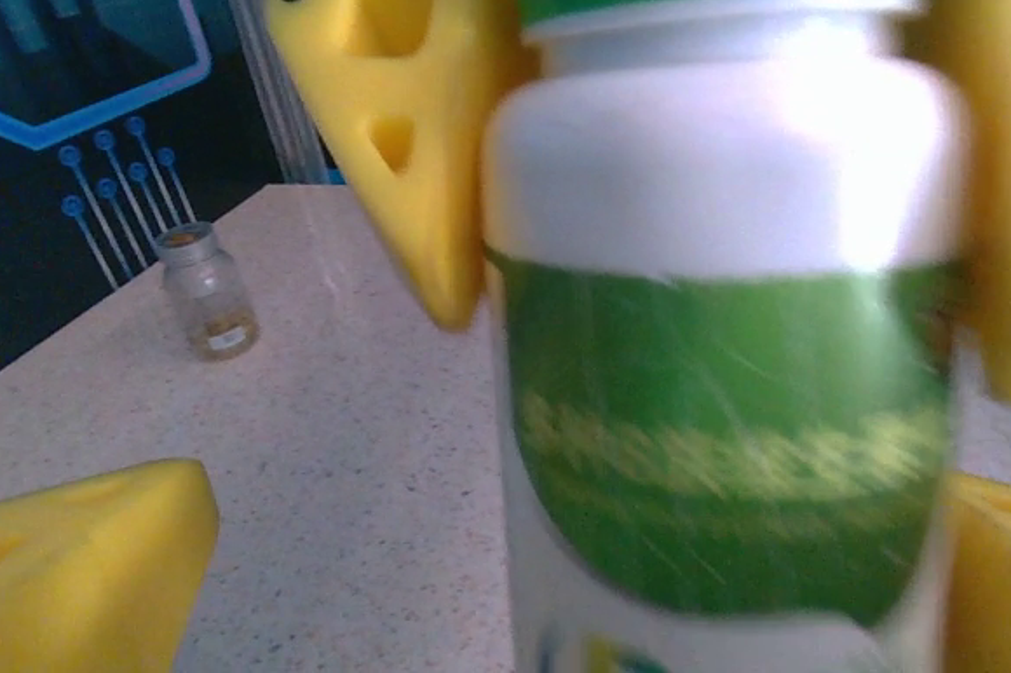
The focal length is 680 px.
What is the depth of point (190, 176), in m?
0.699
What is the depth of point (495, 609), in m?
0.304
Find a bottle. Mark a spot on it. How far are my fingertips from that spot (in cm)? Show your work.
Where the fingertips would meet: pixel (544, 503), depth ≈ 9.3 cm
Bottle: pixel (722, 180), depth ≈ 5.1 cm
Forward = object depth − fingertip depth = 5.1 − 9.3 = -4.2 cm
Right of the fingertips ≈ 1.3 cm
Down from the fingertips ≈ -4.0 cm
Distance = √(forward² + right² + down²) = √((-4.2)² + 1.3² + (-4.0)²) = 5.9 cm
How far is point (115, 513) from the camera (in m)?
0.075
